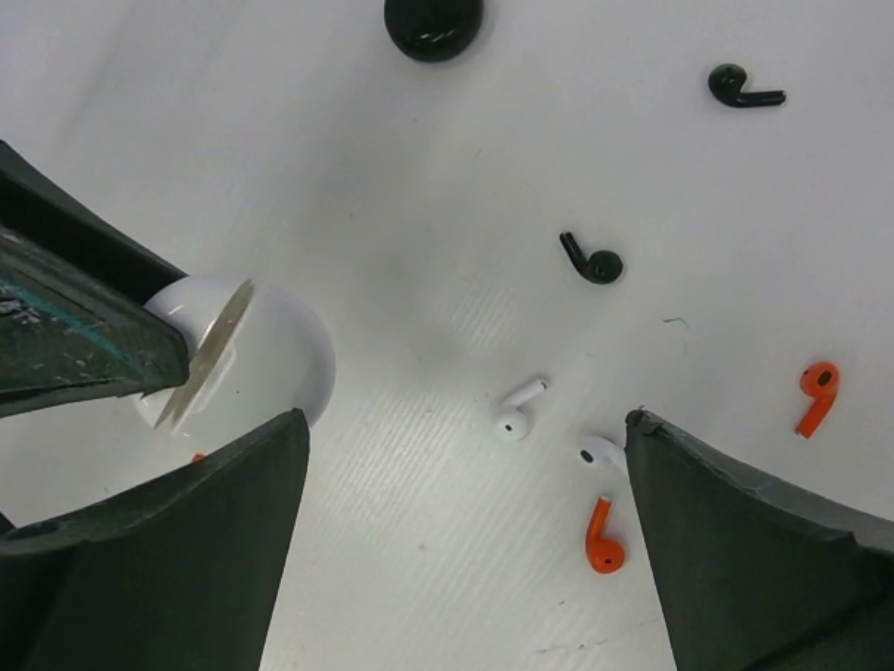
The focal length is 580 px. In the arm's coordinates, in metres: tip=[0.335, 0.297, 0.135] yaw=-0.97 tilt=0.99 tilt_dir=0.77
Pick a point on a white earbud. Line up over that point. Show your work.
White earbud: at (513, 424)
Where the gripper would land: (536, 411)
Error right in the image ≈ -0.009 m
Error up in the image ≈ -0.006 m
Image right, in the arm's axes = (cos(yaw), sin(yaw)) = (cos(-0.97), sin(-0.97)) = (0.565, -0.825)
Image up, in the arm's axes = (-sin(yaw), cos(yaw)) = (0.825, 0.565)
Move = error right × image right + error up × image up = -0.009 × (0.565, -0.825) + (-0.006) × (0.825, 0.565) = (-0.010, 0.004) m
New position = tip + move = (0.335, 0.297) + (-0.010, 0.004) = (0.325, 0.301) m
Distance to move = √((-0.010)² + 0.004²) = 0.011 m
Lined up before moving (within 0.02 m)? 0.011 < 0.02, so yes
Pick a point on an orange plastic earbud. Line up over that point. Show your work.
Orange plastic earbud: at (822, 377)
Where the gripper would land: (536, 411)
Error right in the image ≈ 0.118 m
Error up in the image ≈ 0.013 m
Image right, in the arm's axes = (cos(yaw), sin(yaw)) = (cos(-0.97), sin(-0.97)) = (0.565, -0.825)
Image up, in the arm's axes = (-sin(yaw), cos(yaw)) = (0.825, 0.565)
Move = error right × image right + error up × image up = 0.118 × (0.565, -0.825) + 0.013 × (0.825, 0.565) = (0.077, -0.090) m
New position = tip + move = (0.335, 0.297) + (0.077, -0.090) = (0.412, 0.207) m
Distance to move = √(0.077² + (-0.090)²) = 0.118 m
Lined up before moving (within 0.02 m)? 0.118 ≥ 0.02, so no
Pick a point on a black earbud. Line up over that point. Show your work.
Black earbud: at (727, 80)
Where the gripper would land: (536, 411)
Error right in the image ≈ 0.086 m
Error up in the image ≈ 0.142 m
Image right, in the arm's axes = (cos(yaw), sin(yaw)) = (cos(-0.97), sin(-0.97)) = (0.565, -0.825)
Image up, in the arm's axes = (-sin(yaw), cos(yaw)) = (0.825, 0.565)
Move = error right × image right + error up × image up = 0.086 × (0.565, -0.825) + 0.142 × (0.825, 0.565) = (0.166, 0.009) m
New position = tip + move = (0.335, 0.297) + (0.166, 0.009) = (0.501, 0.306) m
Distance to move = √(0.166² + 0.009²) = 0.166 m
Lined up before moving (within 0.02 m)? 0.166 ≥ 0.02, so no
